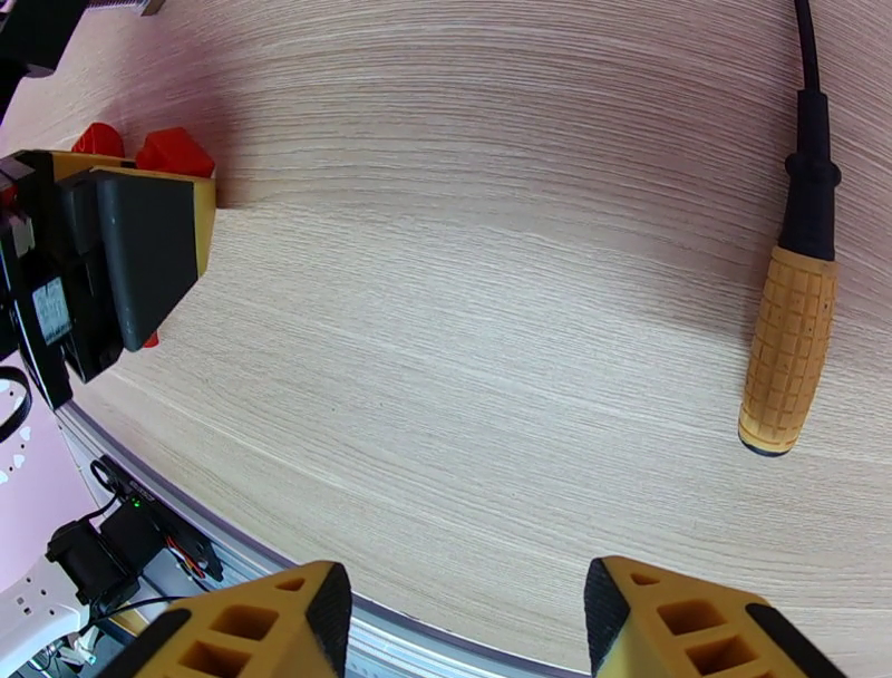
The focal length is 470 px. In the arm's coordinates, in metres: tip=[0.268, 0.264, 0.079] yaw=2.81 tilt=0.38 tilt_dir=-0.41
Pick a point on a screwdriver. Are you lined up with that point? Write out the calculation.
Screwdriver: at (793, 335)
Going straight down, the gripper lands at: (551, 412)
Error right in the picture ≈ 0.063 m
Error up in the picture ≈ 0.047 m
Picture right, in the arm's axes = (cos(yaw), sin(yaw)) = (cos(2.81), sin(2.81)) = (-0.946, 0.326)
Picture up, in the arm's axes = (-sin(yaw), cos(yaw)) = (-0.326, -0.946)
Move = error right * picture right + error up * picture up = 0.063 * (-0.946, 0.326) + 0.047 * (-0.326, -0.946) = (-0.075, -0.024) m
New position = tip + move = (0.268, 0.264) + (-0.075, -0.024) = (0.193, 0.240) m
Distance to move = sqrt((-0.075)^2 + (-0.024)^2) = 0.079 m
Lined up (within 0.02 m)? 0.079 >= 0.02, so no
